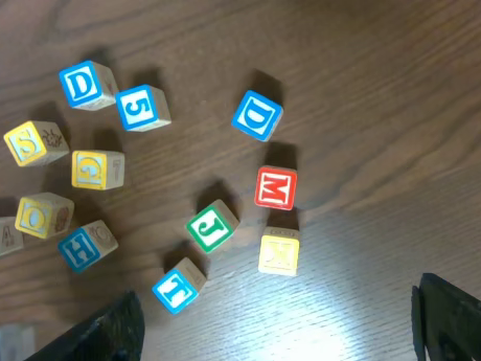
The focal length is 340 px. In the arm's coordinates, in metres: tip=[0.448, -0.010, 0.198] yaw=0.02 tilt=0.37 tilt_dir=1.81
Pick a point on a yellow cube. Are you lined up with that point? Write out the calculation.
Yellow cube: pixel (280, 245)
Where the gripper would land: (290, 210)
Gap right in the image ≈ -0.006 m
Gap up in the image ≈ -0.025 m
Image right, in the arm's axes = (cos(yaw), sin(yaw)) = (cos(0.02), sin(0.02)) = (1.000, 0.020)
Image up, in the arm's axes = (-sin(yaw), cos(yaw)) = (-0.020, 1.000)
Move = gap right · image right + gap up · image up = -0.006 · (1.000, 0.020) + (-0.025) · (-0.020, 1.000) = (-0.005, -0.025) m
Goal = tip + move = (0.448, -0.010) + (-0.005, -0.025) = (0.443, -0.035) m
Length of the move = √((-0.005)² + (-0.025)²) = 0.025 m
Lined up (within 0.02 m)? 0.025 ≥ 0.02, so no
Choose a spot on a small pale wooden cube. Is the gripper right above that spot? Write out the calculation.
Small pale wooden cube: pixel (46, 208)
Where the gripper would land: (290, 210)
Gap right in the image ≈ -0.206 m
Gap up in the image ≈ 0.001 m
Image right, in the arm's axes = (cos(yaw), sin(yaw)) = (cos(0.02), sin(0.02)) = (1.000, 0.020)
Image up, in the arm's axes = (-sin(yaw), cos(yaw)) = (-0.020, 1.000)
Move = gap right · image right + gap up · image up = -0.206 · (1.000, 0.020) + 0.001 · (-0.020, 1.000) = (-0.206, -0.003) m
Goal = tip + move = (0.448, -0.010) + (-0.206, -0.003) = (0.242, -0.013) m
Length of the move = √((-0.206)² + (-0.003)²) = 0.206 m
Lined up (within 0.02 m)? 0.206 ≥ 0.02, so no
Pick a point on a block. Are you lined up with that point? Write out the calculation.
Block: pixel (176, 291)
Where the gripper would land: (290, 210)
Gap right in the image ≈ -0.094 m
Gap up in the image ≈ -0.067 m
Image right, in the arm's axes = (cos(yaw), sin(yaw)) = (cos(0.02), sin(0.02)) = (1.000, 0.020)
Image up, in the arm's axes = (-sin(yaw), cos(yaw)) = (-0.020, 1.000)
Move = gap right · image right + gap up · image up = -0.094 · (1.000, 0.020) + (-0.067) · (-0.020, 1.000) = (-0.093, -0.069) m
Goal = tip + move = (0.448, -0.010) + (-0.093, -0.069) = (0.355, -0.079) m
Length of the move = √((-0.093)² + (-0.069)²) = 0.116 m
Lined up (within 0.02 m)? 0.116 ≥ 0.02, so no
